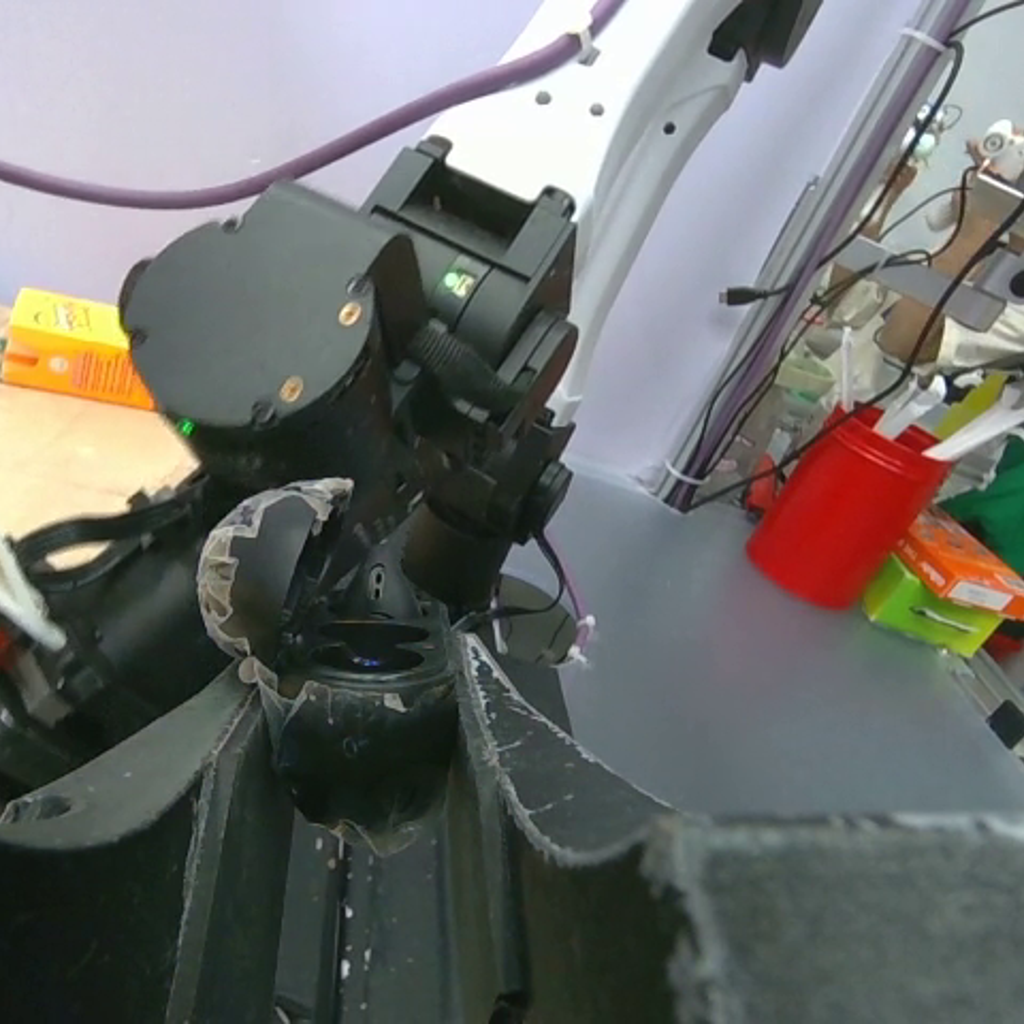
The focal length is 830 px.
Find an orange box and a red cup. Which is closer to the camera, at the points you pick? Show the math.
Orange box: at (67, 346), depth ~ 58.1 cm
Red cup: at (858, 489), depth ~ 67.5 cm
Comparison: 58.1 < 67.5
Closer: orange box
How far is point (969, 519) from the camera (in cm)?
153.2
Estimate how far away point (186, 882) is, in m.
0.065
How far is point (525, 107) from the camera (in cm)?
27.7
